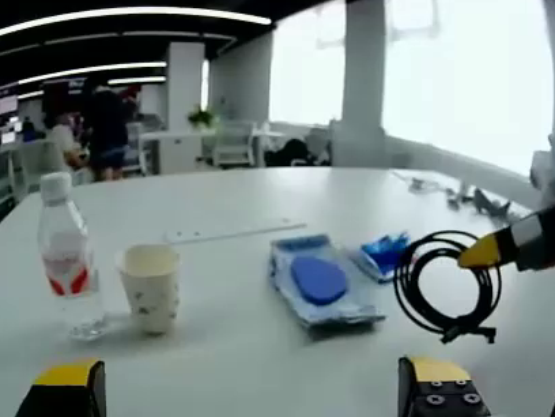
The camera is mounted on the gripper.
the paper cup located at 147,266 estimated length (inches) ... 4
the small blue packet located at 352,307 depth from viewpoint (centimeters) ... 33
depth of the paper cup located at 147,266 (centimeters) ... 31
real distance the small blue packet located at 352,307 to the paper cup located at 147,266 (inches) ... 10
